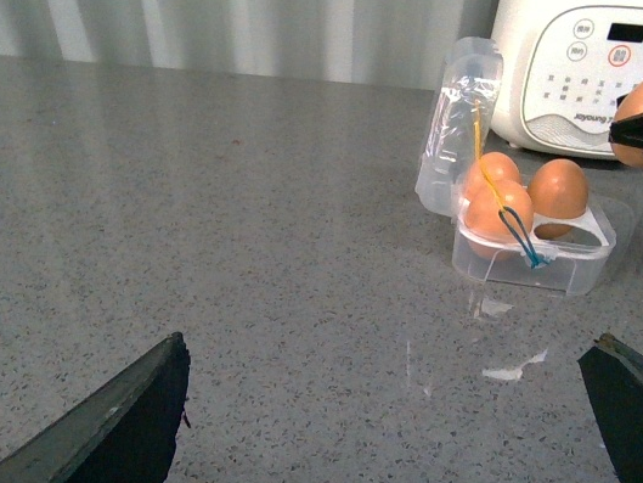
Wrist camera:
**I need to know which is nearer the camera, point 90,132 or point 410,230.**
Measured from the camera, the closer of point 90,132 and point 410,230 is point 410,230.

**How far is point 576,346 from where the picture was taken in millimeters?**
Point 576,346 has a depth from the camera of 269 mm.

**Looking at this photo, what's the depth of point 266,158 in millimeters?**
Point 266,158 is at a depth of 490 mm.

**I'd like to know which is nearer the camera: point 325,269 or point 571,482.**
Of point 325,269 and point 571,482, the camera is closer to point 571,482.

